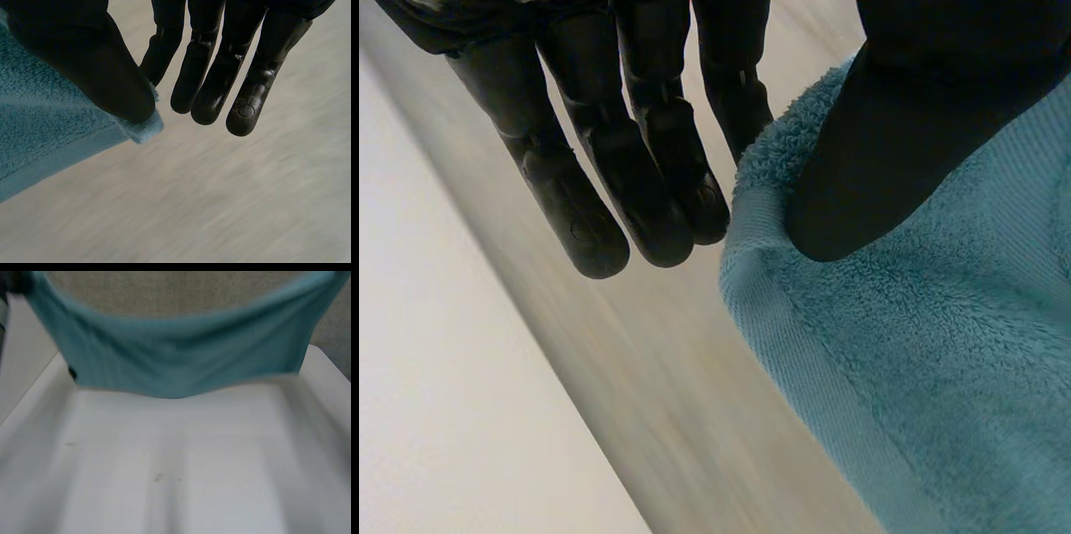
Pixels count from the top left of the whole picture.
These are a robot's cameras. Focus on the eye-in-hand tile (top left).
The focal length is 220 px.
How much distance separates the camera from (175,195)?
0.585 m

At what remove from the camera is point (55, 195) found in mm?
512

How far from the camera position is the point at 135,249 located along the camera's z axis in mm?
562

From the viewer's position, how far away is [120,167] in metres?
0.548

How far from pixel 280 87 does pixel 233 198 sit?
355mm

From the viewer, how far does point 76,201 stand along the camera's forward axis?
0.523 metres

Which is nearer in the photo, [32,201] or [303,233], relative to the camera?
[32,201]

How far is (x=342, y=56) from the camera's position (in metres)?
0.679

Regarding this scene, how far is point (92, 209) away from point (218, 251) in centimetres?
37.4

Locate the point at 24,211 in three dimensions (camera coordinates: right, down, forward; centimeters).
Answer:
(-34.7, 19.1, 49.6)

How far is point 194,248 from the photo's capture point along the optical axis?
23.69 inches

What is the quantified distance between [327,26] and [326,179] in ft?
1.568

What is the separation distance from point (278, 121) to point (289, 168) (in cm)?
15.1

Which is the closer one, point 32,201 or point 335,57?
point 32,201

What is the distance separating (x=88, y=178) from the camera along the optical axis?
1.737 ft

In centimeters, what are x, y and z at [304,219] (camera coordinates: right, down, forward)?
(41.7, 28.6, 68.0)
